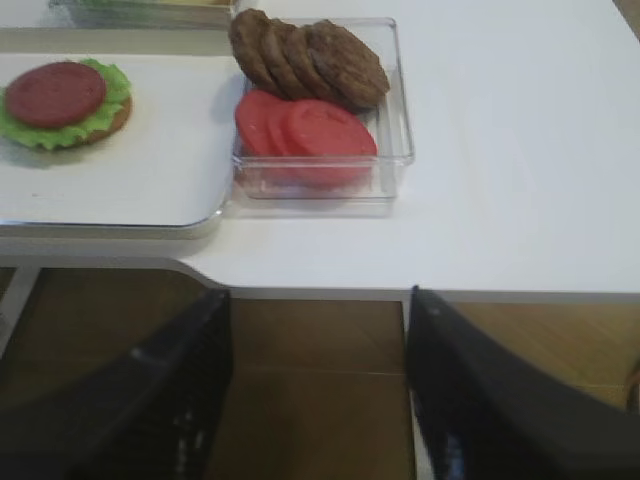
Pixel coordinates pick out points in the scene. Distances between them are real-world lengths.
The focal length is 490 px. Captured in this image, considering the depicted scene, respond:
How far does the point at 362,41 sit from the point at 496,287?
0.909ft

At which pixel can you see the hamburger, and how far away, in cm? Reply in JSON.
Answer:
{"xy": [61, 105], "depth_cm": 41.6}

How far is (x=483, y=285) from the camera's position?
342 millimetres

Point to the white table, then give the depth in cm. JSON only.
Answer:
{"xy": [501, 151], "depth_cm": 42.4}

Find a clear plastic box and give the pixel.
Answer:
(401, 109)

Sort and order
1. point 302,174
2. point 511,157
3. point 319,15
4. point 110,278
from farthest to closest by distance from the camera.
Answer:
point 110,278, point 319,15, point 511,157, point 302,174

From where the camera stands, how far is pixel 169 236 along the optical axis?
0.351 metres

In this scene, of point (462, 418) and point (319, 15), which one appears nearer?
point (462, 418)

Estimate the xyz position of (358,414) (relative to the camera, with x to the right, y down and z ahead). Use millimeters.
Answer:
(77, 409, 1058)

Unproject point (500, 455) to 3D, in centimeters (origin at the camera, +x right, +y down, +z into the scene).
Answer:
(2.3, 3.1, 6.5)

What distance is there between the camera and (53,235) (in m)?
0.353

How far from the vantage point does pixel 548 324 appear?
1190 mm

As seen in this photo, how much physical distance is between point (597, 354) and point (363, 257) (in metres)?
1.030

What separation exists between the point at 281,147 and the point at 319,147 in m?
0.029

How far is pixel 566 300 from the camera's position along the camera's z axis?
345 millimetres

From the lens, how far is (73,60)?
50.5 centimetres

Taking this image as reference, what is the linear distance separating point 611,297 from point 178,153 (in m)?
0.351

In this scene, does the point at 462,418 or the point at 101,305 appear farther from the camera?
the point at 101,305

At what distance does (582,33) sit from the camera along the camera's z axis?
0.537m

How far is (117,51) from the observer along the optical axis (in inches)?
20.14
